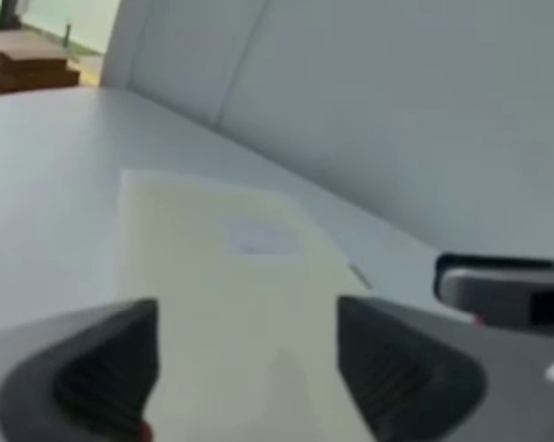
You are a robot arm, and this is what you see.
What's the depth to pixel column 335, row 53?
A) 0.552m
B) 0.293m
A
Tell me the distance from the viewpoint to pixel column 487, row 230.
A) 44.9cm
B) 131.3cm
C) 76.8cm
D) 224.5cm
C
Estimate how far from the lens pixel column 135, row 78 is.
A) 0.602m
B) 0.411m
A
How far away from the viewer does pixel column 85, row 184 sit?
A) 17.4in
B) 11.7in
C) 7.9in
B
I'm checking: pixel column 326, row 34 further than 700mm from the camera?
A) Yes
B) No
B
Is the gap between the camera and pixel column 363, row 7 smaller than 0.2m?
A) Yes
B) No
B
